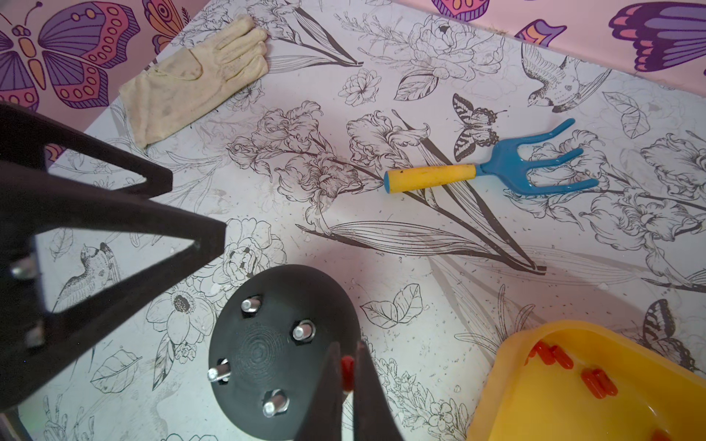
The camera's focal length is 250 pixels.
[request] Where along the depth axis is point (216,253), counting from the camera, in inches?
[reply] Around 4.6 inches.
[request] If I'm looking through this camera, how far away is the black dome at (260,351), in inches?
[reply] Somewhere near 6.0 inches.
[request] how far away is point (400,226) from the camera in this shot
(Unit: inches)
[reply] Its depth is about 11.4 inches.
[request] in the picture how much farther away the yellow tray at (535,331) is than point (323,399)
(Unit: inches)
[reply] Around 4.7 inches deeper.
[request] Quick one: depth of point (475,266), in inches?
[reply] The camera is 10.5 inches from point (475,266).
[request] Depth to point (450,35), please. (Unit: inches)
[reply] Its depth is about 14.6 inches.
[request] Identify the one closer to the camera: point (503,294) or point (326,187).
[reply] The nearer one is point (503,294).
